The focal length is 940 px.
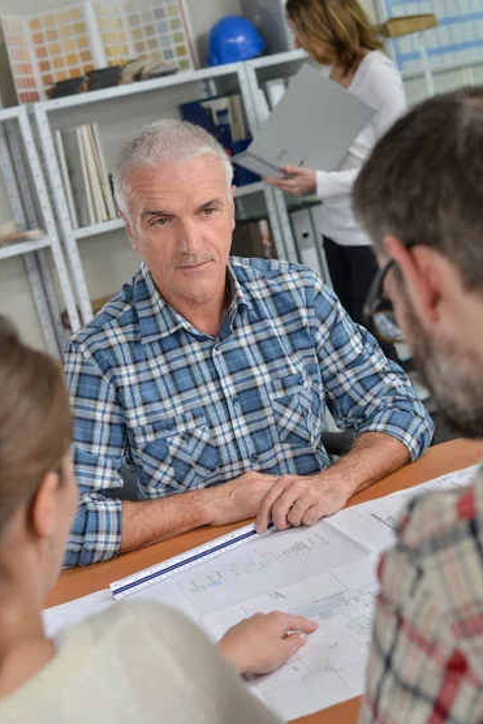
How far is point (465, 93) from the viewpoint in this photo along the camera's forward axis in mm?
861

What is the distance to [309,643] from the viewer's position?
3.68 ft

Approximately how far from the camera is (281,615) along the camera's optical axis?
114 cm

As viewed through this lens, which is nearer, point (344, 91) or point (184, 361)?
point (184, 361)

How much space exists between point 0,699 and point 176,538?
34.3 inches

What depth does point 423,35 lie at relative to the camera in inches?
172

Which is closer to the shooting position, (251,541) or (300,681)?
(300,681)

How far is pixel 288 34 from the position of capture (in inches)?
156

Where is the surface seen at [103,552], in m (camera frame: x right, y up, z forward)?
(-0.23, -0.32, 1.57)

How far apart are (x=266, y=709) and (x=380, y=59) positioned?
9.49 feet

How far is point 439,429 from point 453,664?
3.25 metres

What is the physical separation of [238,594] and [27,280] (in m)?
2.89

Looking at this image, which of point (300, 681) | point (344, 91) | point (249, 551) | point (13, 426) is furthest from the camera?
point (344, 91)

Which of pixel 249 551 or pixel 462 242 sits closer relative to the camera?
pixel 462 242

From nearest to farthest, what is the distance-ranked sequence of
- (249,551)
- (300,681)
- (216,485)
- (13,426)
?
1. (13,426)
2. (300,681)
3. (249,551)
4. (216,485)

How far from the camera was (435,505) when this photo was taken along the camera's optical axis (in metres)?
0.68

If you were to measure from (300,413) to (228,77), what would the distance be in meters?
2.51

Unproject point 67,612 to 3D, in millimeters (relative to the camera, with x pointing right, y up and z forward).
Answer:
(-253, -364, 1364)

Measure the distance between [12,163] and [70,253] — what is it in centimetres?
55

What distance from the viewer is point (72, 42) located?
12.1 ft

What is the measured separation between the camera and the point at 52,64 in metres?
3.70

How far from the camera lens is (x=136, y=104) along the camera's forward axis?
405cm

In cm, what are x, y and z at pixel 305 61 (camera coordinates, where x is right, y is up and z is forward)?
(27, 129, 406)
